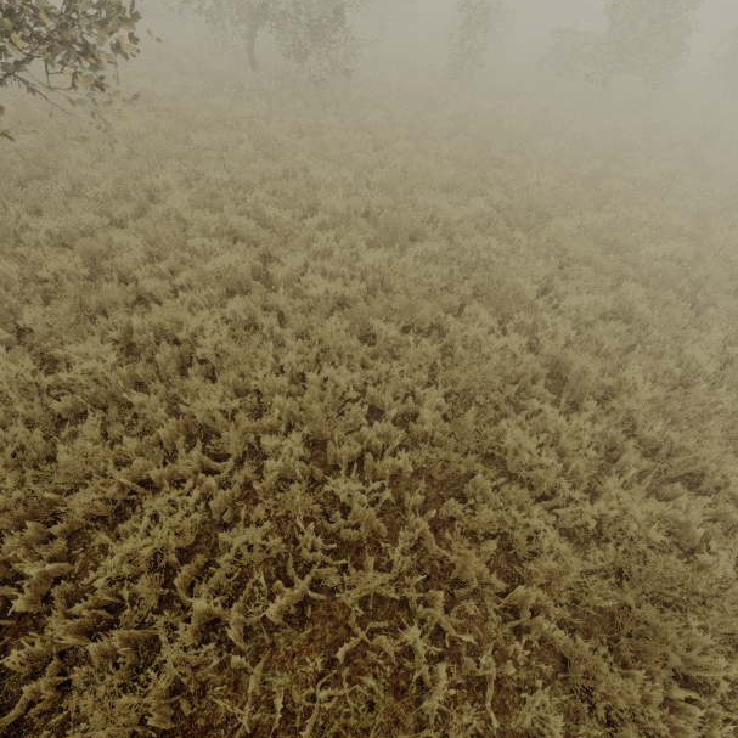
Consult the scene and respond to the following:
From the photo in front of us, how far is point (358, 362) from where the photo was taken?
17.5 ft

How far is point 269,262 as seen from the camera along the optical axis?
7.10 metres

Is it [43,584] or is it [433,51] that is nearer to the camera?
[43,584]

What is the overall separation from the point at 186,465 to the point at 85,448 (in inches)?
40.1

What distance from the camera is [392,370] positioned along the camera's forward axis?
15.8ft

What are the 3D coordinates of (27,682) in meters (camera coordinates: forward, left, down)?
(2.96, 2.62, 2.41)

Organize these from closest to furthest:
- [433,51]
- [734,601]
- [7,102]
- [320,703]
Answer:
[320,703], [734,601], [7,102], [433,51]

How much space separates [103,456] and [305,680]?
286cm

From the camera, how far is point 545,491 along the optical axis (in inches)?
173

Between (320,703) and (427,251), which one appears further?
(427,251)

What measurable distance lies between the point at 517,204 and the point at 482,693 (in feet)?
28.8

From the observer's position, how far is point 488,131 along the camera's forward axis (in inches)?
455

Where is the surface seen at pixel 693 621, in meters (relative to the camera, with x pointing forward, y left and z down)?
(3.16, -2.66, 2.07)

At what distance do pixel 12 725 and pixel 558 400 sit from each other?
20.2 ft

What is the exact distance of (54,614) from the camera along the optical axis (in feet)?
10.7

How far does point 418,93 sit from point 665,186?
878 cm

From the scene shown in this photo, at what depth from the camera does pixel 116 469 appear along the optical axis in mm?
3774

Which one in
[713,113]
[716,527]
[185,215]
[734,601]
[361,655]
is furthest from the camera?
[713,113]

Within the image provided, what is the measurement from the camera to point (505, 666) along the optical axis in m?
3.15

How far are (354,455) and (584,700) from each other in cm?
286

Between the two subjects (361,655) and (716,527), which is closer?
(361,655)
